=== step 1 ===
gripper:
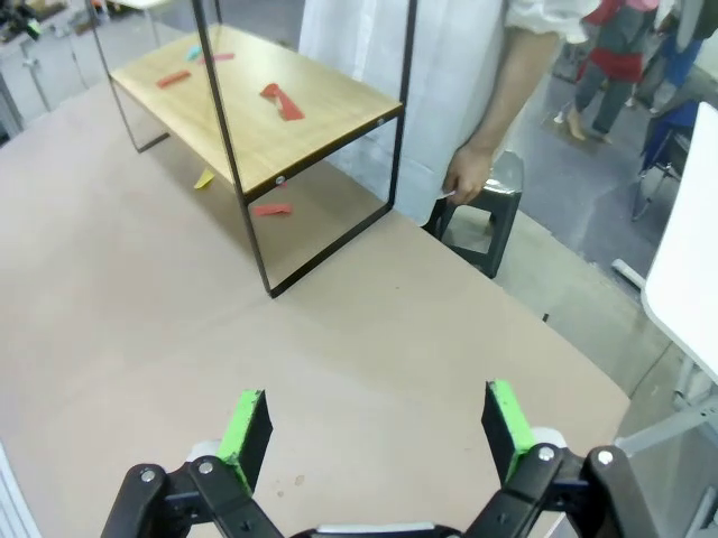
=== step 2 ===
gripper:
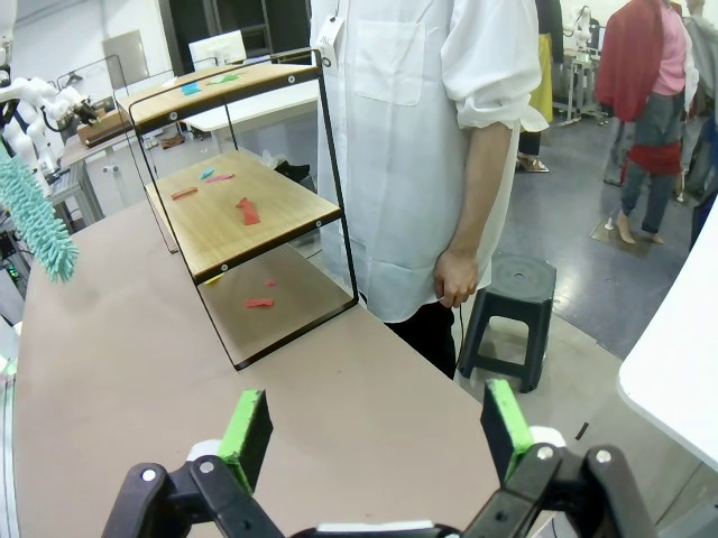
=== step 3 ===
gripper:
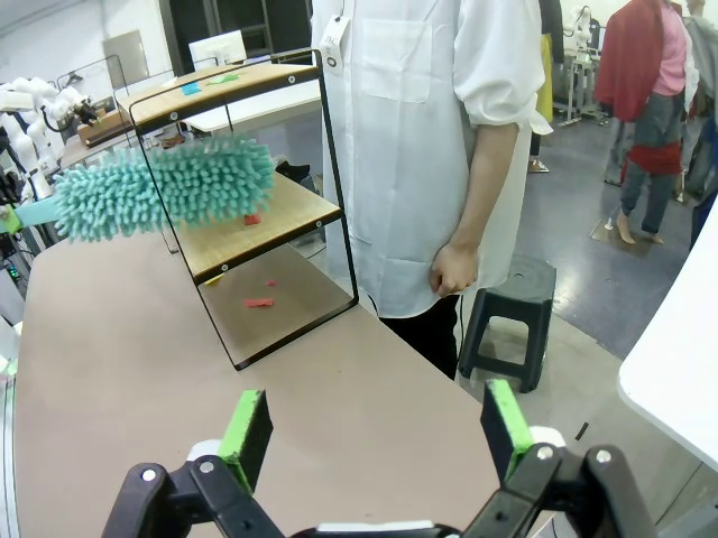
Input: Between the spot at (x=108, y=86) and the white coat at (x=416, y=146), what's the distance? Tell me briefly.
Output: Roughly 257.8in in a straight line.
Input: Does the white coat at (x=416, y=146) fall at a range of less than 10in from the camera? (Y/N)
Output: N
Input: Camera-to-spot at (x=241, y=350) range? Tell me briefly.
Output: It's roughly 21.8in from the lens.
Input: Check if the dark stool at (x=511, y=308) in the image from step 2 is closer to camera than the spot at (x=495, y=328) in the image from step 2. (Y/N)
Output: Y
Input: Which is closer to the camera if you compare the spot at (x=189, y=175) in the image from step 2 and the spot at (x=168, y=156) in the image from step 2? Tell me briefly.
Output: It's the spot at (x=189, y=175) in the image from step 2.
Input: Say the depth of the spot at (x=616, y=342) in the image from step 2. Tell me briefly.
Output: Approximately 59.2in.
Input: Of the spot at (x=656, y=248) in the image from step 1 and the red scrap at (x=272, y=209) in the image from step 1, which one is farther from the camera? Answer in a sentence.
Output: The spot at (x=656, y=248) in the image from step 1 is more distant.
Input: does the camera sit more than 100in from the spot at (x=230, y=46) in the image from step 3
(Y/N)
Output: Y
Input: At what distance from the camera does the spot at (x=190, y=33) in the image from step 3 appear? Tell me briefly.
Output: Somewhere near 219.4in.
